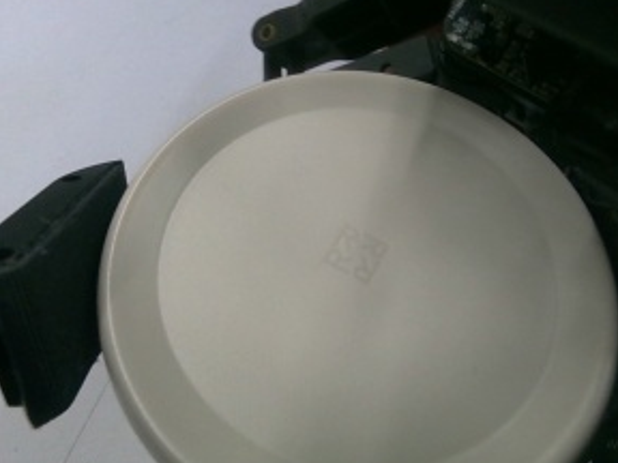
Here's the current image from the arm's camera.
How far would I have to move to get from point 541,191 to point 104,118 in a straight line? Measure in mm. 264 millimetres
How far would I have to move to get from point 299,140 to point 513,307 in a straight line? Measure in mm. 44 millimetres
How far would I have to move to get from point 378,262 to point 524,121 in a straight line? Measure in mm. 46 millimetres
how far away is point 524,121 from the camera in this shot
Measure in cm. 9.1 centimetres
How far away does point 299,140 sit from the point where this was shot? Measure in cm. 8.1 centimetres
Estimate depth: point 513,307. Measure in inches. 2.7 inches
